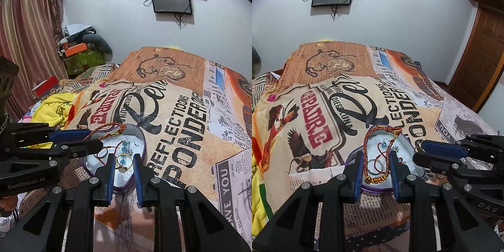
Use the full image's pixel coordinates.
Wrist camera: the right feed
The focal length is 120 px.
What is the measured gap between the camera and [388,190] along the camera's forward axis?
122 millimetres

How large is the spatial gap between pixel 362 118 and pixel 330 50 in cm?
51.0

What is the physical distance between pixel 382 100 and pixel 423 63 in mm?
1716

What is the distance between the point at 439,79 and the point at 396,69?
178.0 cm

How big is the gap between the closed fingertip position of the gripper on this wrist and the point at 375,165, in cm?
2.1

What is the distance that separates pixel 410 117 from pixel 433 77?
1.99 m

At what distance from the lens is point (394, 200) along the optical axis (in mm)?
135

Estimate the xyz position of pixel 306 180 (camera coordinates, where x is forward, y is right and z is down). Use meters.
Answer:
(0.137, -0.105, 0.079)

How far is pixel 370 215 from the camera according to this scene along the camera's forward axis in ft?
0.38

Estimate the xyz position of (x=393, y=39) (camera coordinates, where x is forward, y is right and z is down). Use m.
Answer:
(1.165, 0.188, -1.052)

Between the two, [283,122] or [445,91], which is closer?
[283,122]

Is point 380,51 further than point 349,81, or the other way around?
point 380,51

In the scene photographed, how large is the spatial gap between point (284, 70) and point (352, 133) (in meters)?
0.50

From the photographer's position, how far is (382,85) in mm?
315

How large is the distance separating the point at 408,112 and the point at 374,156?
5.33 inches

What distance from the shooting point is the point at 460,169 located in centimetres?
8.3

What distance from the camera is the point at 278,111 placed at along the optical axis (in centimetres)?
21.6

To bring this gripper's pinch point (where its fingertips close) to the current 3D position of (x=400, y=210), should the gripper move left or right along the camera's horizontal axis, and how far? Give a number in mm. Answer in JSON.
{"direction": "right", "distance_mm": 30}

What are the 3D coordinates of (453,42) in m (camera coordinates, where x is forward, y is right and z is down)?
(1.282, 1.253, -1.377)

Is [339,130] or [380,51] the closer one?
[339,130]

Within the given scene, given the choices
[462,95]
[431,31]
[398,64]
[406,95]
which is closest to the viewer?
[406,95]

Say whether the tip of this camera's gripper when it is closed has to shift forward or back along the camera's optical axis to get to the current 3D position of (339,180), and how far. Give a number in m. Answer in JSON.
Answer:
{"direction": "back", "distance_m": 0.057}

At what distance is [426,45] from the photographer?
1.30 metres

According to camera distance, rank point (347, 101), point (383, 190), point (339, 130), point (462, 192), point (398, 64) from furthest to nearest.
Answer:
point (398, 64) > point (347, 101) > point (339, 130) > point (383, 190) > point (462, 192)

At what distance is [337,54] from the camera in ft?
1.66

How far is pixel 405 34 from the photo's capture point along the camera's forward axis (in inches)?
44.52

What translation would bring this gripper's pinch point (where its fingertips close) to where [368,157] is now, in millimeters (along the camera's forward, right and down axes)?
(20, -12, 7)
